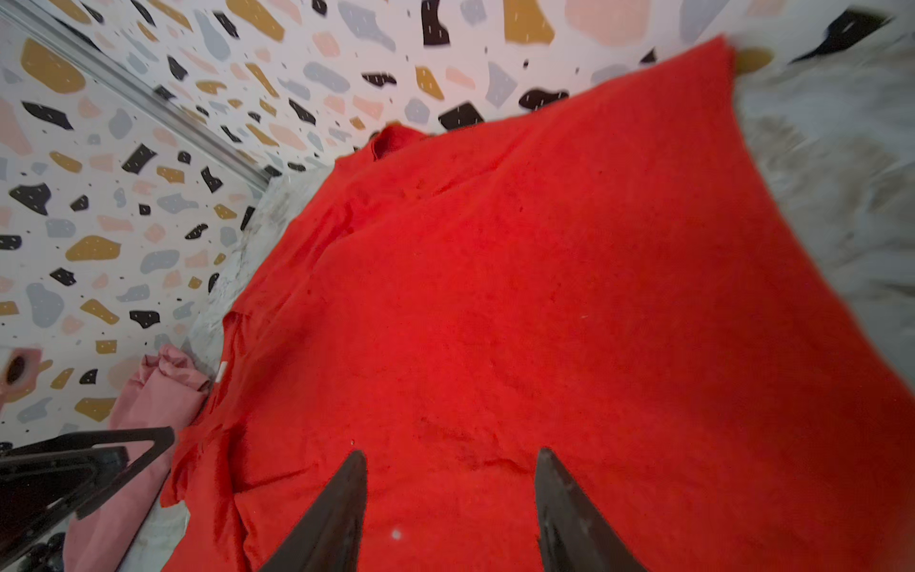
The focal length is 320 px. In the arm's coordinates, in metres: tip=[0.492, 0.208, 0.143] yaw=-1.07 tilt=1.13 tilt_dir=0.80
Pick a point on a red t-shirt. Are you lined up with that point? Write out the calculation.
Red t-shirt: at (544, 279)
Going straight down, the gripper lands at: (559, 485)
Gap right in the picture ≈ 0.014 m, ignoring height (the point only appears left of the landing spot because of the viewpoint)
Gap up in the picture ≈ 0.120 m
Picture right, in the arm's axes = (cos(yaw), sin(yaw)) = (cos(-1.07), sin(-1.07)) = (0.480, -0.877)
Picture up, in the arm's axes = (-sin(yaw), cos(yaw)) = (0.877, 0.480)
Move = gap right · picture right + gap up · picture up = 0.014 · (0.480, -0.877) + 0.120 · (0.877, 0.480) = (0.112, 0.045) m
Goal = tip + move = (0.492, 0.208) + (0.112, 0.045) = (0.604, 0.253) m
Length of the move = √(0.112² + 0.045²) = 0.121 m
Lined up (within 0.02 m)? 0.121 ≥ 0.02, so no
